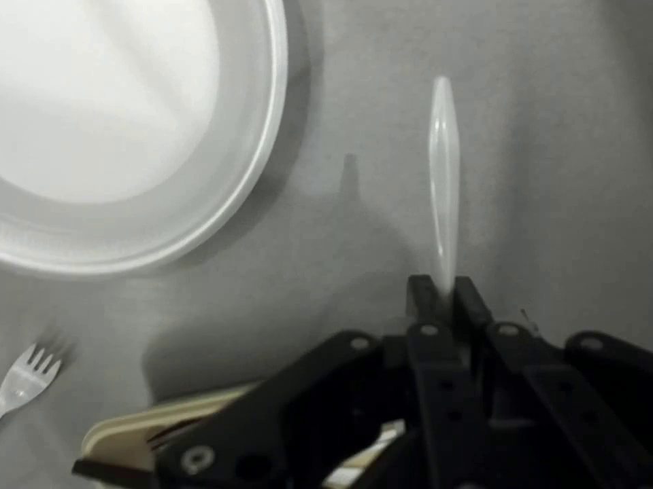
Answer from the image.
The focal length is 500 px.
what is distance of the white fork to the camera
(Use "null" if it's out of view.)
The camera is separated from the white fork by 31.0 cm.

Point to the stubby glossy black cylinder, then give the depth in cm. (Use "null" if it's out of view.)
null

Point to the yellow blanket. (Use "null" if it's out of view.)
null

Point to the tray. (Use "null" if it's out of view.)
[119, 435]

